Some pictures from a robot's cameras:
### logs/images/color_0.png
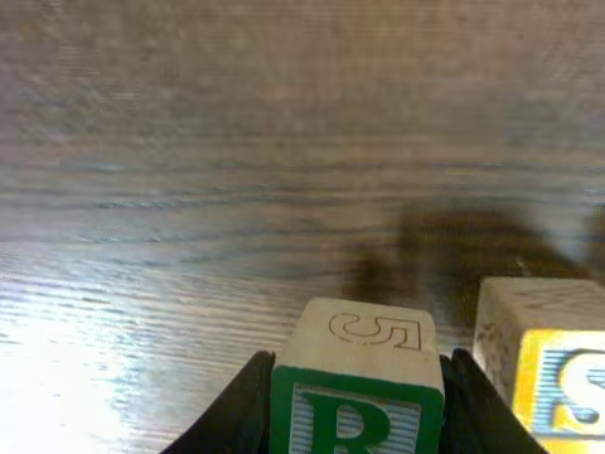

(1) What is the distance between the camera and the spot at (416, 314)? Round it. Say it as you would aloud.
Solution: Nine centimetres
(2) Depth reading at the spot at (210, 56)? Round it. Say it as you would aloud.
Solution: Ten centimetres
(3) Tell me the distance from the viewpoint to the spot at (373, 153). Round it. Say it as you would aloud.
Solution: Ten centimetres
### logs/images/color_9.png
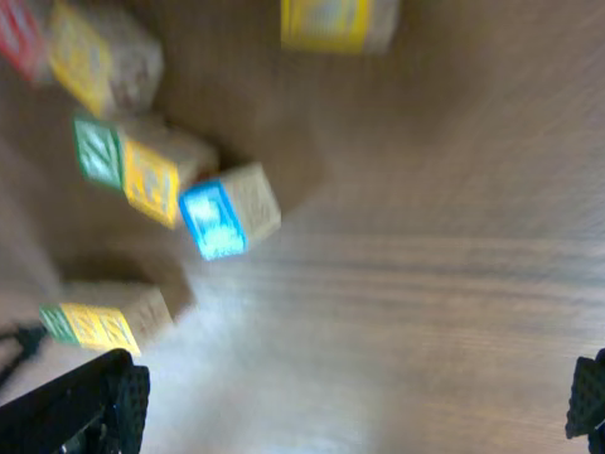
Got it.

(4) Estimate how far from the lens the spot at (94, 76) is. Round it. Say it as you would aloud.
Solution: Eighteen centimetres
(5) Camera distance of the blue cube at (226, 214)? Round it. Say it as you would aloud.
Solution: Eighteen centimetres
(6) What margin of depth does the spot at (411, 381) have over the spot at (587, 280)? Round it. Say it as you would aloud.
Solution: Six centimetres
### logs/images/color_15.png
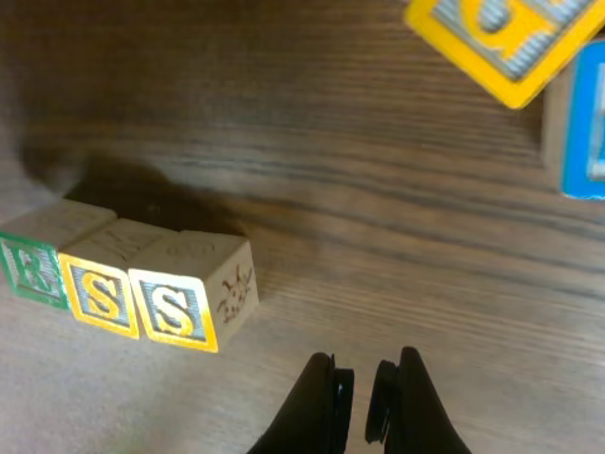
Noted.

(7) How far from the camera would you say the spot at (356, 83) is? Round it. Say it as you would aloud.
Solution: Twelve centimetres
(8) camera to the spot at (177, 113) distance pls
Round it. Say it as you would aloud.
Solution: Fourteen centimetres
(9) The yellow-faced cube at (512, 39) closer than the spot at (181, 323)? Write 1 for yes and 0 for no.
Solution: 1
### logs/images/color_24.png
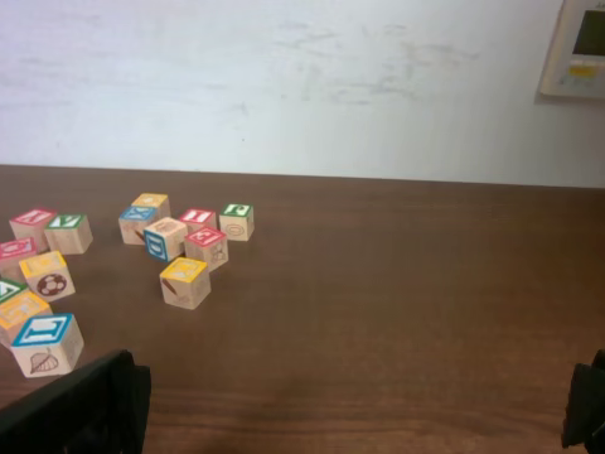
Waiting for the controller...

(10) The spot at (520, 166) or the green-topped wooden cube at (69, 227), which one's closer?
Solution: The green-topped wooden cube at (69, 227)
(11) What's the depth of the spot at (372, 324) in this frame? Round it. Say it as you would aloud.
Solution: Thirty-five centimetres
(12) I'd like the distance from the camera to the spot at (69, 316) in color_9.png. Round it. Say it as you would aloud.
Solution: Twenty-eight centimetres
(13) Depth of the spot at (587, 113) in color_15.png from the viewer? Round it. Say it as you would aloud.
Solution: Seven centimetres
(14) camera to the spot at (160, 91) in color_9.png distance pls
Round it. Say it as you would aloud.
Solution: Twenty-one centimetres
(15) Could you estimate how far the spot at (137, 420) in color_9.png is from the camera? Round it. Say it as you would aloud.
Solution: Nine centimetres
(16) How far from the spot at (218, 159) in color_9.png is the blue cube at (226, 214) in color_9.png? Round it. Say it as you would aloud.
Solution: Four centimetres
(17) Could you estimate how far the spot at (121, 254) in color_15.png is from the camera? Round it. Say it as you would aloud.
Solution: Fifteen centimetres
